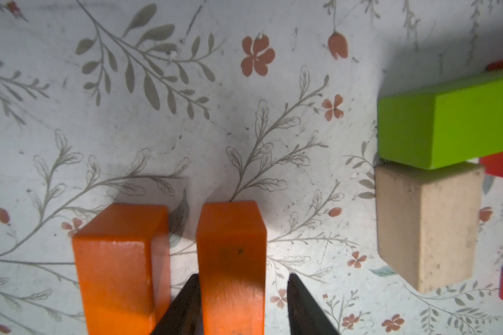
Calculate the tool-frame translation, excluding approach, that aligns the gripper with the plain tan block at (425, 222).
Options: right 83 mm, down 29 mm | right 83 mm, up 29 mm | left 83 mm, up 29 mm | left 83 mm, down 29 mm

right 83 mm, up 29 mm

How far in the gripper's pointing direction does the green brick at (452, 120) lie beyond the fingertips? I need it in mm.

14 mm

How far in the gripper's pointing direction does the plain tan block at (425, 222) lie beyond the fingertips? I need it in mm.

7 mm

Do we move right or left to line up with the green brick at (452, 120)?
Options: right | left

right

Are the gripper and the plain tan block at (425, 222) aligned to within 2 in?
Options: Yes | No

No

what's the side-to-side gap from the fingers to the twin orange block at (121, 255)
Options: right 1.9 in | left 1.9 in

left 1.9 in

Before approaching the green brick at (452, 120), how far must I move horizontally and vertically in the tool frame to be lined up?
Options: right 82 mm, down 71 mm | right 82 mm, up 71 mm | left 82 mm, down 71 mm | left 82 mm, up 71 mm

right 82 mm, up 71 mm

